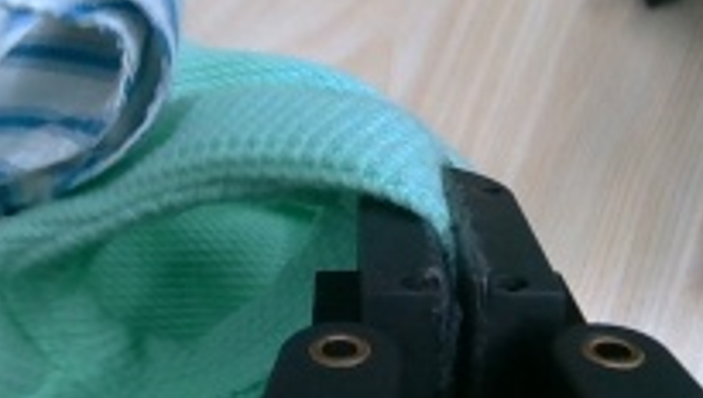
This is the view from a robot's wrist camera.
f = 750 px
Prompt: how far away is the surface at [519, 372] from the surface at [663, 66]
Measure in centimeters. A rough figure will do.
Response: about 18 centimetres

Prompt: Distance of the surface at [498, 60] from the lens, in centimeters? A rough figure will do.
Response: about 22 centimetres

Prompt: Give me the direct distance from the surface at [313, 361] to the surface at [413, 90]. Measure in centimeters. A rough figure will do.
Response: about 15 centimetres

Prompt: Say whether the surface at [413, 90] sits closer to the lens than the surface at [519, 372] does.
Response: no

